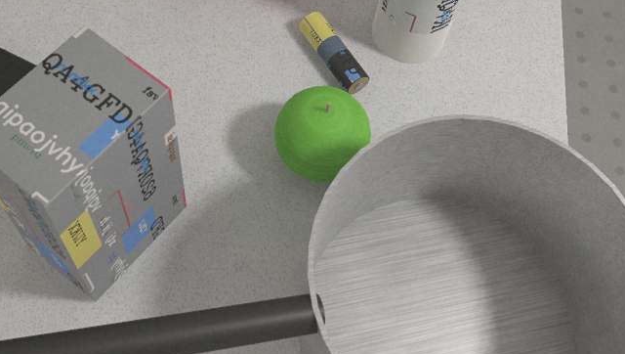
Q1. Next, the distance between the spot at (373,226) and the battery near (334,53). (Unit: mm) Tell me briefly.
A1. Measured point to point, the spot at (373,226) and the battery near (334,53) are 140 mm apart.

Q2. Next, the distance between the spot at (82,149) and the spot at (142,200). (Unit: mm) Tell me briefly.
A2. Measured point to point, the spot at (82,149) and the spot at (142,200) are 89 mm apart.

Q3. Next, the distance between the pot near (430,287) and the box near (83,159). (Unit: mm) Tell me briefly.
A3. Measured point to point, the pot near (430,287) and the box near (83,159) are 261 mm apart.

Q4. Next, the distance between the spot at (183,94) and the spot at (255,10). (Unit: mm) Tell me briefly.
A4. Measured point to point, the spot at (183,94) and the spot at (255,10) are 99 mm apart.

Q5. Next, the distance between the spot at (243,225) and the spot at (412,285). (Unit: mm) Tell me briefly.
A5. Measured point to point, the spot at (243,225) and the spot at (412,285) are 126 mm apart.

